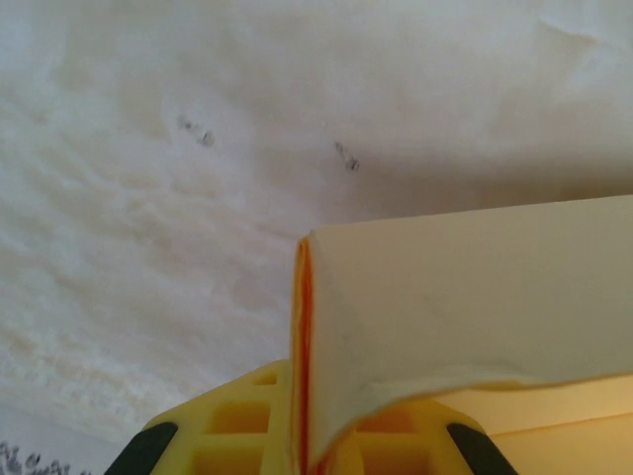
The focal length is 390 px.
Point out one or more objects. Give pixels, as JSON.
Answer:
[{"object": "sheet", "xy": [465, 297]}]

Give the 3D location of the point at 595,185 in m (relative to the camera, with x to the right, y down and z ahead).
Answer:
(0.087, -0.017, 0.118)

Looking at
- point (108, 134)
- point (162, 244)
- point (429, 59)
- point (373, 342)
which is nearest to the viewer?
point (373, 342)

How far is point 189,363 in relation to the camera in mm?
265

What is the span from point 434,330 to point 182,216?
13.1cm

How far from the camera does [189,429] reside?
0.06 meters

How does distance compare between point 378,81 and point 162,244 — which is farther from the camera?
point 162,244

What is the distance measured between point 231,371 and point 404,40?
0.739 ft

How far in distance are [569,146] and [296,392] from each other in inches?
4.04

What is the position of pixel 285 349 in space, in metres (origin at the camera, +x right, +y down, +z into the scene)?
(-0.014, 0.063, 0.224)

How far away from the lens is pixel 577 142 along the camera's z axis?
11.0 centimetres

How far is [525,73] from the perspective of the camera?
0.331ft

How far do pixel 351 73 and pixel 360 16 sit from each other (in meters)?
0.01

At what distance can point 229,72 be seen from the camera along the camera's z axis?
0.12m

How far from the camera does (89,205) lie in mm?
175

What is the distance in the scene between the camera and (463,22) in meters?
0.10

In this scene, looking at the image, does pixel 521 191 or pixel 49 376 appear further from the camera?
pixel 49 376

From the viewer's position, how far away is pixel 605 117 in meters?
0.10
